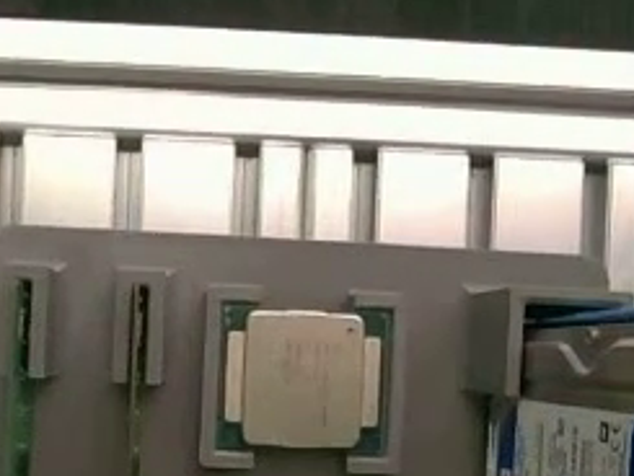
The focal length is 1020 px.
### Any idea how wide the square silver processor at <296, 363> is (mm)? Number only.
44

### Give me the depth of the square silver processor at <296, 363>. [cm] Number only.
32.4

